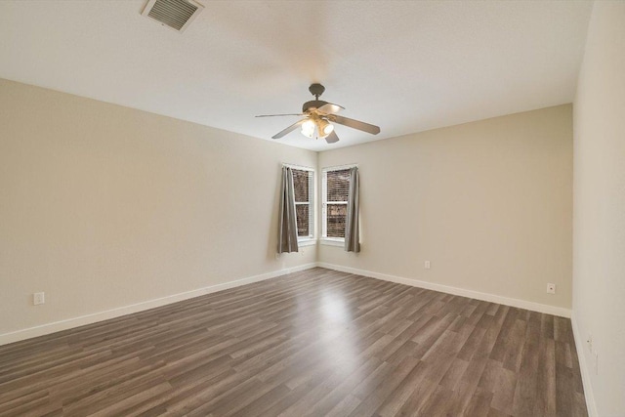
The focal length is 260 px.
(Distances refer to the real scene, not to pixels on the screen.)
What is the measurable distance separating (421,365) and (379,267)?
8.92ft

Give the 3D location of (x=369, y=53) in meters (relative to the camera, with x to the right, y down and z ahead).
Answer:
(0.46, -1.26, 2.12)

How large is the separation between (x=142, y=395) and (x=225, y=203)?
9.23 feet

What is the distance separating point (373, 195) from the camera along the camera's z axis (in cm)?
495

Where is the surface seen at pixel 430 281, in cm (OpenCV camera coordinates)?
(190, 118, 422)

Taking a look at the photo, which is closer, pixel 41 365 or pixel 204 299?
pixel 41 365

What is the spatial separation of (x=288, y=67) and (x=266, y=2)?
75 cm

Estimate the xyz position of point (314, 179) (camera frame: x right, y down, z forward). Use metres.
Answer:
(0.05, -0.65, 5.81)

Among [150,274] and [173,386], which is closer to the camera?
[173,386]

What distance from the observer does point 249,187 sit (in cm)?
461

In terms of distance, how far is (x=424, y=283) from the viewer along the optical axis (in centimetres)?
427

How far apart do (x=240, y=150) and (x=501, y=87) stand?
144 inches

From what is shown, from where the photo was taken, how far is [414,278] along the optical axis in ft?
14.4

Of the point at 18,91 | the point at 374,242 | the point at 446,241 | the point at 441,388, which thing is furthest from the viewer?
the point at 374,242

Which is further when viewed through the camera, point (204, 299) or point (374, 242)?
point (374, 242)

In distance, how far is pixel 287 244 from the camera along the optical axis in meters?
5.00

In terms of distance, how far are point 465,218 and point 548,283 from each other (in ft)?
3.94

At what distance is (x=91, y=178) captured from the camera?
3.05 meters

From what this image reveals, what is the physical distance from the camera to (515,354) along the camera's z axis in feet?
7.63

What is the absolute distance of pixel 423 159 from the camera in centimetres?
429

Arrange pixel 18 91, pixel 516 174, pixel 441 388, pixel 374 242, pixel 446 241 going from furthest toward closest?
pixel 374 242
pixel 446 241
pixel 516 174
pixel 18 91
pixel 441 388

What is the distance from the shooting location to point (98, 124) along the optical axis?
3.09 metres

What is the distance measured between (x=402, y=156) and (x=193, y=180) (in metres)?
3.45
